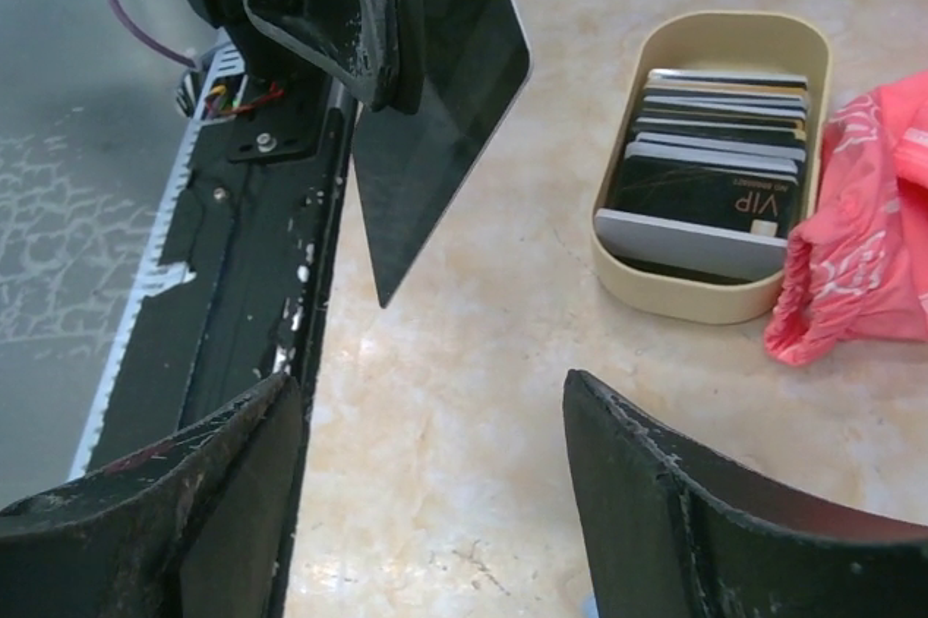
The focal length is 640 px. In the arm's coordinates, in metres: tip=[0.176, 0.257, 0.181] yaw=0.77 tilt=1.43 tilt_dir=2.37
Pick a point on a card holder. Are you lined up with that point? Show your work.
Card holder: at (709, 44)
Spot straight below the gripper: (514, 536)
Gap right in the image ≈ 0.139 m
Gap up in the image ≈ 0.273 m
Image right, in the arm's axes = (cos(yaw), sin(yaw)) = (cos(0.77), sin(0.77)) = (0.718, 0.696)
Image up, in the arm's axes = (-sin(yaw), cos(yaw)) = (-0.696, 0.718)
Move = gap right × image right + gap up × image up = 0.139 × (0.718, 0.696) + 0.273 × (-0.696, 0.718) = (-0.090, 0.293) m
Goal = tip + move = (0.176, 0.257) + (-0.090, 0.293) = (0.086, 0.550) m
Distance to move = √((-0.090)² + 0.293²) = 0.307 m
Lined up (within 0.02 m)? 0.307 ≥ 0.02, so no
